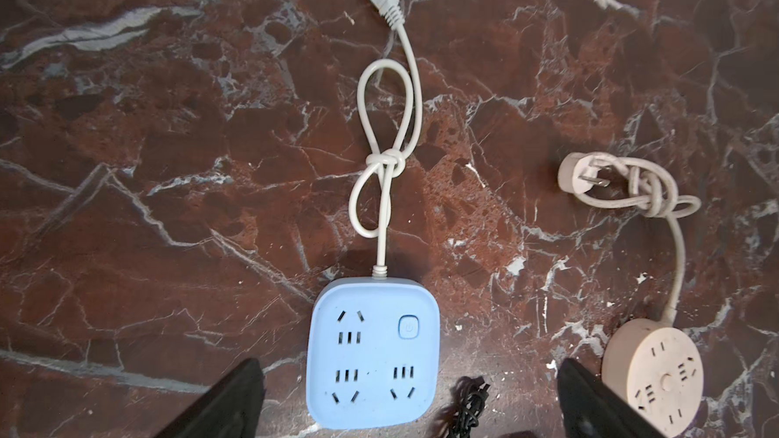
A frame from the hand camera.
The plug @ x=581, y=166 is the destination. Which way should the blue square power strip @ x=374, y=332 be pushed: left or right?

right

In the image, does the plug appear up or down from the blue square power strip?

up

